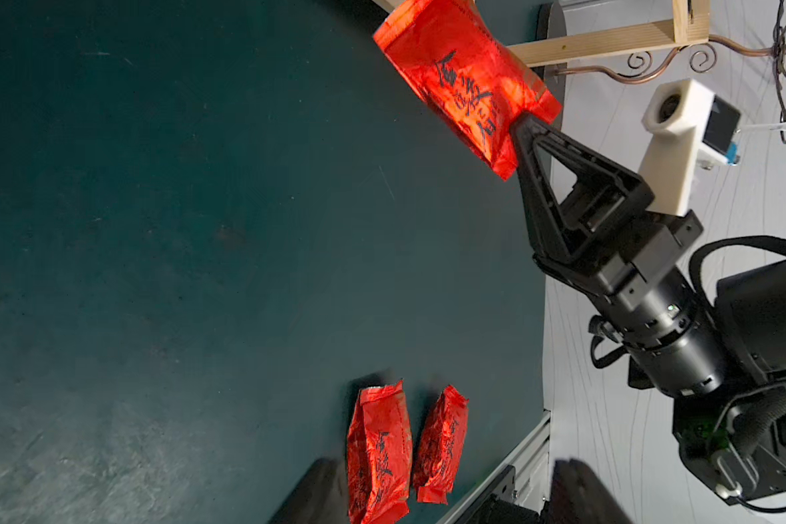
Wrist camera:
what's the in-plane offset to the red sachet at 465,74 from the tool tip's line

To line the gripper up with the red sachet at 465,74, it should move 7 mm right and 52 mm up.

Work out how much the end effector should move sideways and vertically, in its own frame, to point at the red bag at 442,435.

To center the red bag at 442,435 on the tool axis, the gripper moves 8 mm left and 251 mm down.

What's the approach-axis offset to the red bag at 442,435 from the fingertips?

Along the gripper's pointing direction, the red bag at 442,435 lies ahead of the fingertips by 224 mm.

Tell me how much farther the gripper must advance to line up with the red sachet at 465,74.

The approach-axis offset between the TCP and the red sachet at 465,74 is 171 mm.

